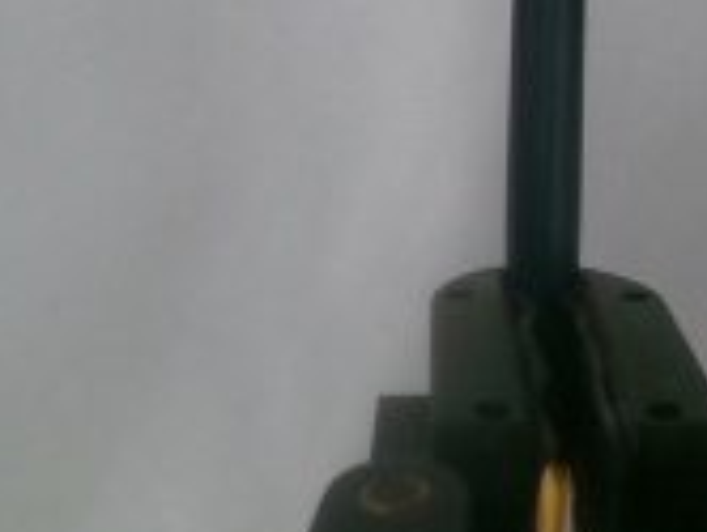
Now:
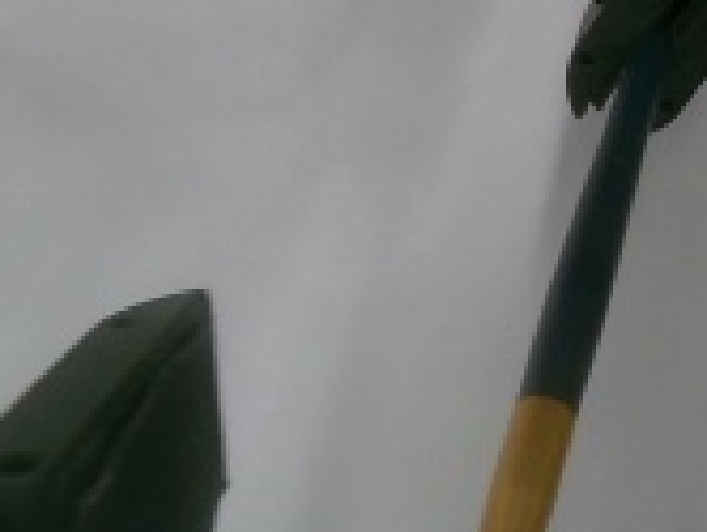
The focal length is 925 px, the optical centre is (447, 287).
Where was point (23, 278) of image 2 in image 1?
out of view
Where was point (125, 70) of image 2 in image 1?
out of view
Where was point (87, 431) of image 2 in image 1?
on the gripper
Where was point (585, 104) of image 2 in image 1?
moved
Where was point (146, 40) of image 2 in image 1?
out of view
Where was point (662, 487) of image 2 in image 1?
out of view
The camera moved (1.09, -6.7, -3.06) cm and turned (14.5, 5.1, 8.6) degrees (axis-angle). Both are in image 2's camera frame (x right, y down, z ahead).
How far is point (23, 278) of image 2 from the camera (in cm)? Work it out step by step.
Same point in image 1: out of view, so can't triangulate
Depth ~ 19.6 cm
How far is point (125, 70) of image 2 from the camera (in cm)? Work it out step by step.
Same point in image 1: out of view, so can't triangulate
Depth ~ 20.9 cm
